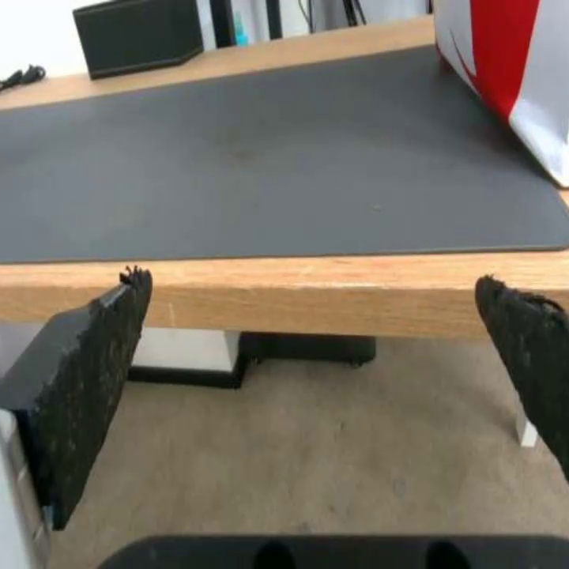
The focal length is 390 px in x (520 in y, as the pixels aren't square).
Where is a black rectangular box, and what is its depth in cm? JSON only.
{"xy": [129, 36], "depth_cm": 71.8}
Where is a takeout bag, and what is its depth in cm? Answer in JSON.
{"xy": [563, 68], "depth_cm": 20.2}
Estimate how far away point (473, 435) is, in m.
1.018
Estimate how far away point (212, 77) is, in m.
0.601
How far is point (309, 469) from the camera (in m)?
1.028
